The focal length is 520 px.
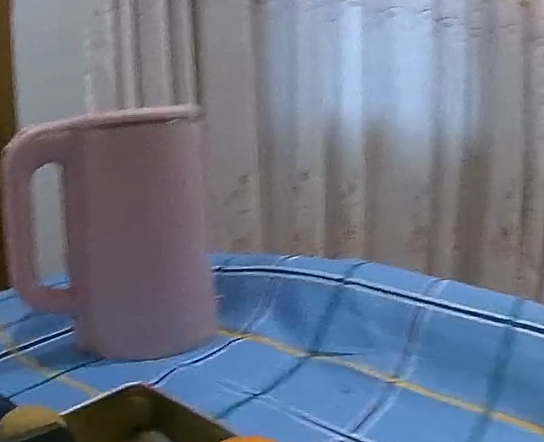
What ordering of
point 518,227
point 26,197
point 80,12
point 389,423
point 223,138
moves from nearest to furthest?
point 389,423 < point 26,197 < point 80,12 < point 223,138 < point 518,227

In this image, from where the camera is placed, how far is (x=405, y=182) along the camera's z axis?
1276 millimetres

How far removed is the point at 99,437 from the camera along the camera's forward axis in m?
0.284

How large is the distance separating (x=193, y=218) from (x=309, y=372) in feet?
0.535

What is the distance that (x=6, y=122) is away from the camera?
3.280 ft

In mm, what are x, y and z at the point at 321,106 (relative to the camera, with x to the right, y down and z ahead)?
(110, -257, 1133)

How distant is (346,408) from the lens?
1.147 ft

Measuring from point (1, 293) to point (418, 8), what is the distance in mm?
1130

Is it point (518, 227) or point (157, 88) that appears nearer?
point (157, 88)

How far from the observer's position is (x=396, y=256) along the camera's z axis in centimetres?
131.2

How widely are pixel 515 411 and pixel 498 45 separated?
3.988ft

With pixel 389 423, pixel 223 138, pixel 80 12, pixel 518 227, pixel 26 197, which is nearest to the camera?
pixel 389 423

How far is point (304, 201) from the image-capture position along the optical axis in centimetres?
114.0

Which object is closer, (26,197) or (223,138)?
(26,197)

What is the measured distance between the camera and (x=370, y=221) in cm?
130.8

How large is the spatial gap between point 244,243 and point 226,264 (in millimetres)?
551

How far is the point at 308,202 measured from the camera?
1142 millimetres

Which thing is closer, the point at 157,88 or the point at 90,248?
the point at 90,248

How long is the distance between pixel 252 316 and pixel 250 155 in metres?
0.641

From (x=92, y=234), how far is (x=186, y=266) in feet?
0.281

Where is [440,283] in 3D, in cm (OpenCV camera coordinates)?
(14.7, 4.9, 43.8)

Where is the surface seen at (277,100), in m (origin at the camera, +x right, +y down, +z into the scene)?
(0.015, -0.266, 1.124)

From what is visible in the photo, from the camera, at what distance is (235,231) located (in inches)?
43.93
